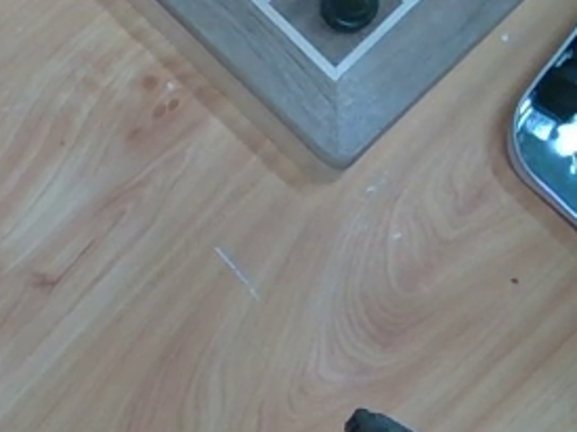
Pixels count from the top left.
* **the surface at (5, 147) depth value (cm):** 31
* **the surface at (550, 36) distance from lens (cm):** 34
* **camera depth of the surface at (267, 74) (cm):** 30
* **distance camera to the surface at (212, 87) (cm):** 32
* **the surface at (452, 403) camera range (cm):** 31
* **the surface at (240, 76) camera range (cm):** 30
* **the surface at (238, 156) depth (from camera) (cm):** 32
